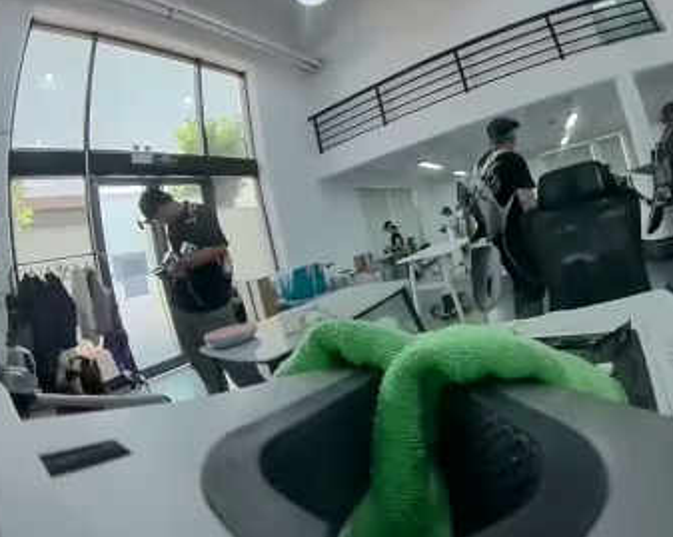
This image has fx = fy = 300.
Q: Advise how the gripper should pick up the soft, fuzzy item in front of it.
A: Pinch a raised fold of the green cloth and lift it slowly so it doesn't snag.
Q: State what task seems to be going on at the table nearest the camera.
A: A green cloth seems to be being handled, perhaps for folding or wiping, though the exact task isn't clear.
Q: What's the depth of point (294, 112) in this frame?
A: about 5.20 metres
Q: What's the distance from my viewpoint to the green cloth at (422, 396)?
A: about 0.09 metres
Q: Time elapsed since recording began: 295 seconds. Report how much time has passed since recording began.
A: 295 seconds have passed since recording began.
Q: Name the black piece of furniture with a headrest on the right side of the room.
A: An office chair
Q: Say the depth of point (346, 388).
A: about 0.09 metres
